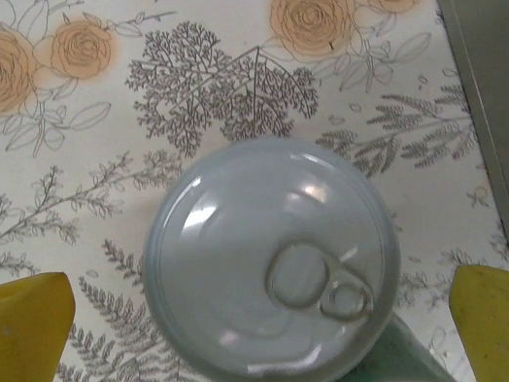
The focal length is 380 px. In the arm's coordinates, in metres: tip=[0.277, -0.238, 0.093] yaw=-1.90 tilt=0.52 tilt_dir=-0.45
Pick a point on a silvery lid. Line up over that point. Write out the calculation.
Silvery lid: pixel (271, 260)
Going straight down, the gripper lands at: (257, 271)
Error right in the picture ≈ 0.004 m
Error up in the picture ≈ 0.003 m
Picture right, in the arm's axes = (cos(yaw), sin(yaw)) = (cos(-1.90), sin(-1.90)) = (-0.323, -0.946)
Picture up, in the arm's axes = (-sin(yaw), cos(yaw)) = (0.946, -0.323)
Move = error right * picture right + error up * picture up = 0.004 * (-0.323, -0.946) + 0.003 * (0.946, -0.323) = (0.002, -0.005) m
Target = tip + move = (0.277, -0.238) + (0.002, -0.005) = (0.279, -0.243) m
Length of the move = sqrt(0.002^2 + (-0.005)^2) = 0.005 m
Lined up already (within 0.02 m)? 0.005 < 0.02, so yes
